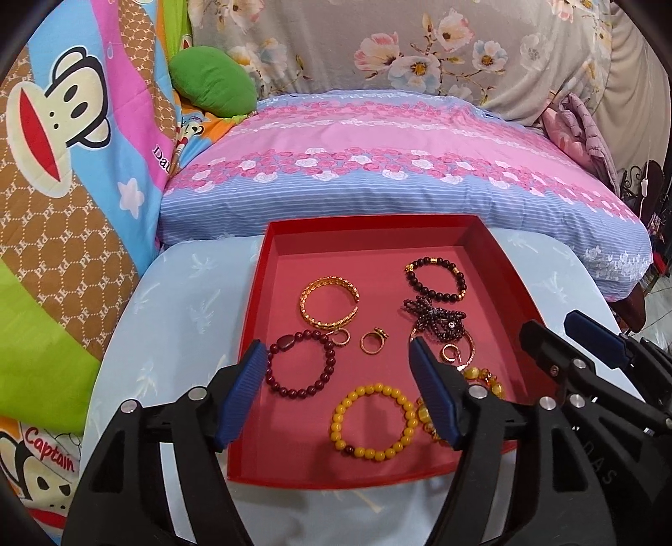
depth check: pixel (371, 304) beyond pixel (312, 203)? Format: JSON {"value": false}
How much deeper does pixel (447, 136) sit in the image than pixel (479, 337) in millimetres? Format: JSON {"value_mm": 311}
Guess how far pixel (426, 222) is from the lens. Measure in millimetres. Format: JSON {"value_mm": 270}
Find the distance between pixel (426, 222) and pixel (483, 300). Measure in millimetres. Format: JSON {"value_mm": 104}
